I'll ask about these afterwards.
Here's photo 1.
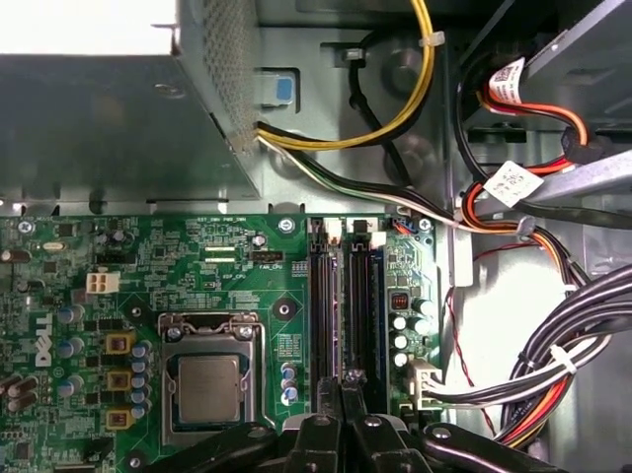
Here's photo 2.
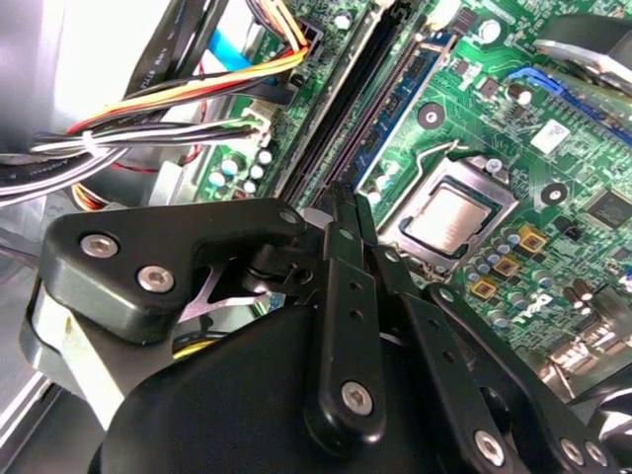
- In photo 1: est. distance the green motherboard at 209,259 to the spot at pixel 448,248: 0.129 metres
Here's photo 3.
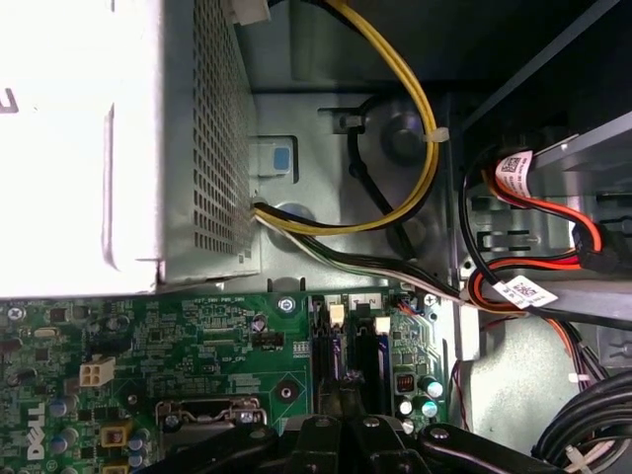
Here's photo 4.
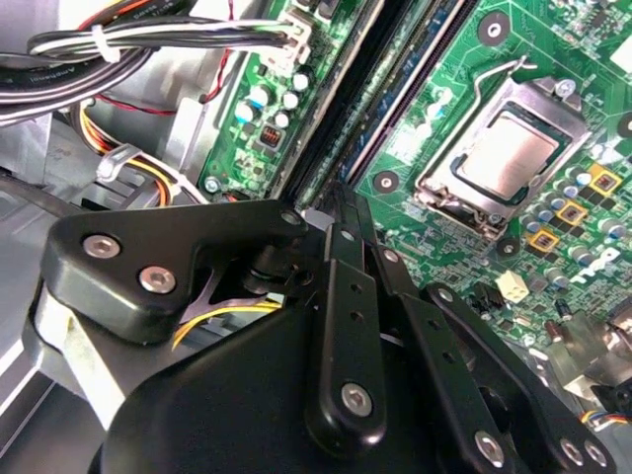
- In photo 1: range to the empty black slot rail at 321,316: 0.200 metres
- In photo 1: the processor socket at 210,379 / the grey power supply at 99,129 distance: 0.135 metres
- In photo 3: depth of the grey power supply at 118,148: 0.057 metres
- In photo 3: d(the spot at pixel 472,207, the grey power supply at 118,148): 0.190 metres
